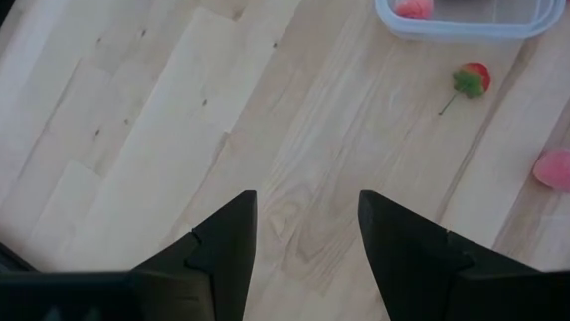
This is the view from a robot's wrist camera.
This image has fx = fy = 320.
Which is it in the photo: is the small pink round fruit at (562, 171) to the left or to the right of the strawberry at (472, 78)?
right
Advancing 5 cm: do the gripper fingertips stop short of the small pink round fruit at (562, 171)?
yes
Does moving the gripper forward 9 cm result in the fingertips stopping short of the strawberry at (472, 78)?
yes
To put the strawberry at (472, 78) at the small pink round fruit at (562, 171), which way in the frame must it move? Answer with up or down.
down
